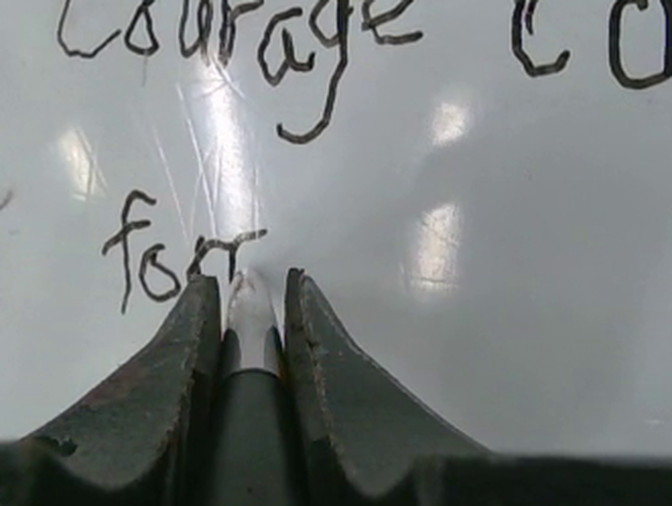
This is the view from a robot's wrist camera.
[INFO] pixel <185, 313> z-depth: 5 inches
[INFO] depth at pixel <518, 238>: 8 inches
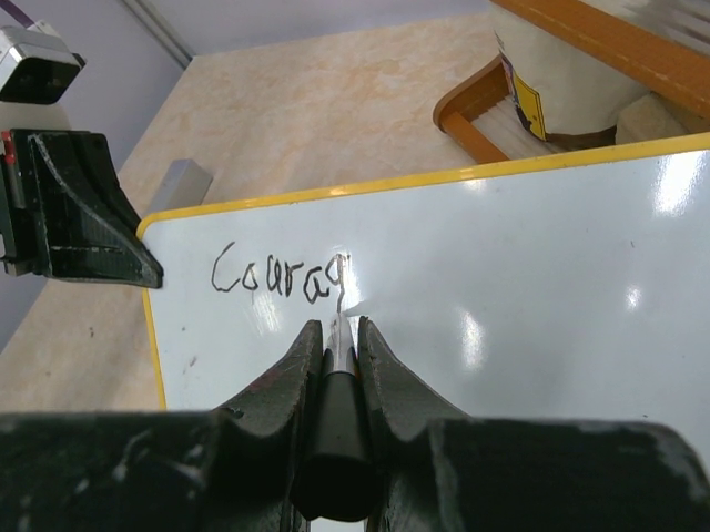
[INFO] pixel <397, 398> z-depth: 3 inches
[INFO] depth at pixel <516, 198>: 7 inches
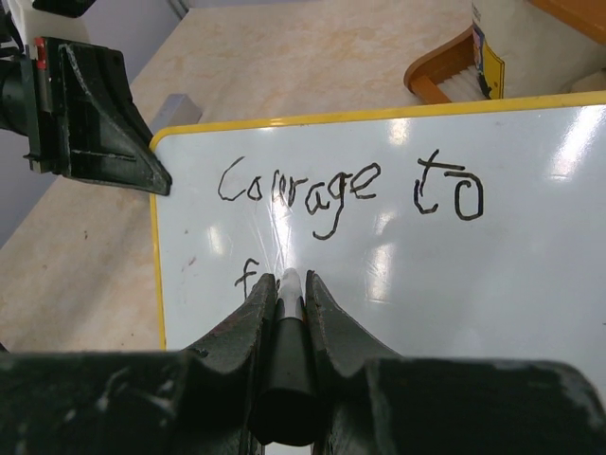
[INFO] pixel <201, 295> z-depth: 12 inches
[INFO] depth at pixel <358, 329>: 4 inches
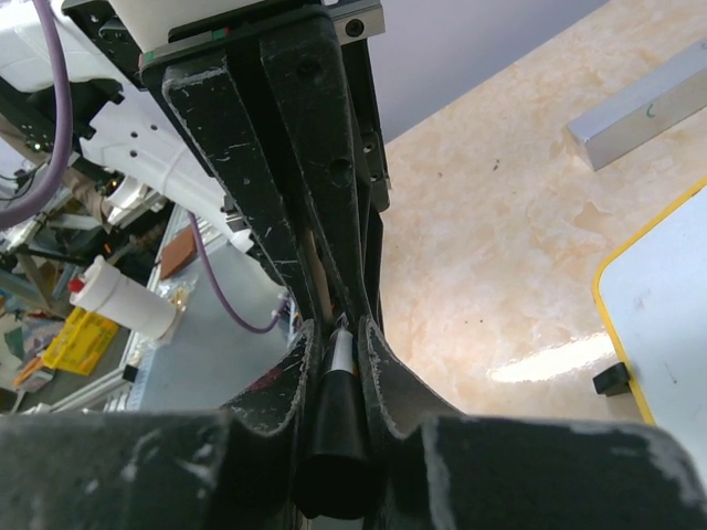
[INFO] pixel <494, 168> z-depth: 21 inches
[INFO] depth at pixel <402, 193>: 24 inches
